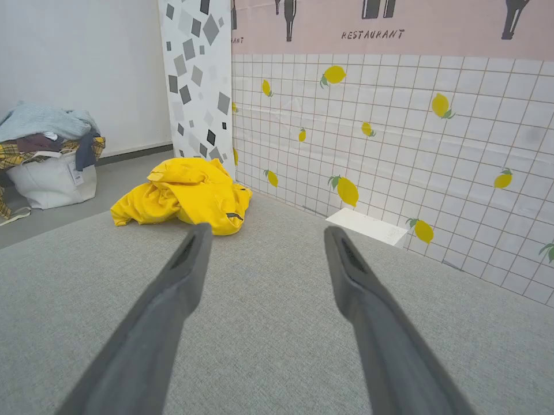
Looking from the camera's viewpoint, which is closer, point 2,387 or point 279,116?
point 2,387

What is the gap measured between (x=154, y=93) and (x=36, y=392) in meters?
1.874

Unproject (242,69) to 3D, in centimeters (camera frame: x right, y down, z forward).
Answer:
(-13.5, -53.5, 108.4)

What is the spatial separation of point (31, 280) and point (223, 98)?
41.13 inches

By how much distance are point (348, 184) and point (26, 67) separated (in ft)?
5.272

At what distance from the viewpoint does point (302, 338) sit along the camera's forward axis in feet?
0.826

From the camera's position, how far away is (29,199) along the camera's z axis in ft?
3.902

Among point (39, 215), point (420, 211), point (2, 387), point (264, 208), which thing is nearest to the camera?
point (2, 387)

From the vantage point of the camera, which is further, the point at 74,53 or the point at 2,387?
the point at 74,53

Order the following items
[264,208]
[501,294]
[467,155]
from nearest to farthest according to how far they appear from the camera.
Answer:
[501,294]
[264,208]
[467,155]

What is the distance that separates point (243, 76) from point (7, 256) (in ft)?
3.162

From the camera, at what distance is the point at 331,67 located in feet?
2.838

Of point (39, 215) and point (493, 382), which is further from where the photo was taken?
point (39, 215)

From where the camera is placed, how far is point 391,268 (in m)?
0.356

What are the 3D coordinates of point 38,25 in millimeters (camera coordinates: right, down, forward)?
(-1137, -878, 1225)

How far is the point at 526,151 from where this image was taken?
0.644 meters

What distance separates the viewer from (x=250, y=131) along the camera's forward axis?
1.166m

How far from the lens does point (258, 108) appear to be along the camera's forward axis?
1.101m

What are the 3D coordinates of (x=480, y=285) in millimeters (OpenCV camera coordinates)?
(238, 91, 345)

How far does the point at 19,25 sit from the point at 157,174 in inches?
59.09

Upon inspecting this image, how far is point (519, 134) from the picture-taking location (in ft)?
2.109

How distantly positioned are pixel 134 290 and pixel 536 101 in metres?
0.825

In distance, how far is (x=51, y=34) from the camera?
127.4cm
